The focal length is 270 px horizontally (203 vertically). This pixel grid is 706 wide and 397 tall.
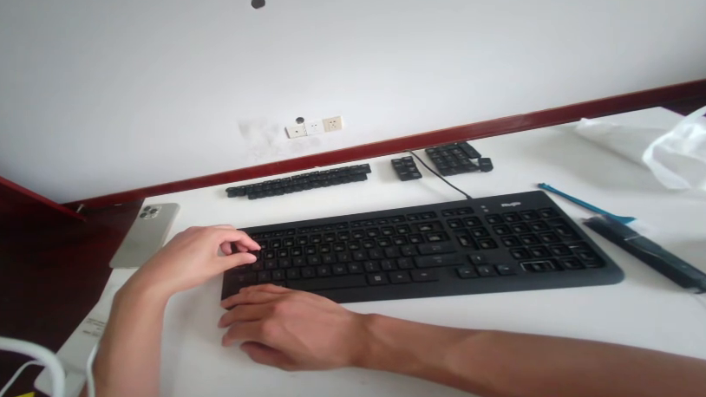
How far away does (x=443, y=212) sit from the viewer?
1.278ft

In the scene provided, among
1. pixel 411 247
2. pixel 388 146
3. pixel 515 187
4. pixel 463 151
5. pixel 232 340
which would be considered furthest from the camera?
pixel 388 146

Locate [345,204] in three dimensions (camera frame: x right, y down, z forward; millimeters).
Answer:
(-14, 12, 411)

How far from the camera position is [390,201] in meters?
0.412

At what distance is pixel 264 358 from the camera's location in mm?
258

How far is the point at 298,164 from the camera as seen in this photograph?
52.48 inches

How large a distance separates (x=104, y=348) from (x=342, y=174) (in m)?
0.411

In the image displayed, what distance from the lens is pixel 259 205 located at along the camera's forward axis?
0.429 meters

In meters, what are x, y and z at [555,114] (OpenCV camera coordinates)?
(0.829, -0.471, 1.388)

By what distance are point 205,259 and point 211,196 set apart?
23.9 cm

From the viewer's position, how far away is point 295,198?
436 millimetres

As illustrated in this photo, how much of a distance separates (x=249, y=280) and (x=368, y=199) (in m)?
0.225

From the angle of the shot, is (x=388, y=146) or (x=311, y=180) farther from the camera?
(x=388, y=146)

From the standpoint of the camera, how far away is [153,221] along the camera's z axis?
420 millimetres

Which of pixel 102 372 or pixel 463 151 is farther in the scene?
pixel 463 151

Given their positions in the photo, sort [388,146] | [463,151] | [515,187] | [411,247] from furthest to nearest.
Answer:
[388,146] > [463,151] > [515,187] > [411,247]

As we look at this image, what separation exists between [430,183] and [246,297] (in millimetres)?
330

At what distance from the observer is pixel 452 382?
238 millimetres

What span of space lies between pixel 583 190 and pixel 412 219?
0.214 m

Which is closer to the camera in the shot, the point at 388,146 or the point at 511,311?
the point at 511,311

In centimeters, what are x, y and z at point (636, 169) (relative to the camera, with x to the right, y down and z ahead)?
(34.5, -4.9, 43.7)

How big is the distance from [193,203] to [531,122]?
149.0 centimetres

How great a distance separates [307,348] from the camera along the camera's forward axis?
0.243 metres
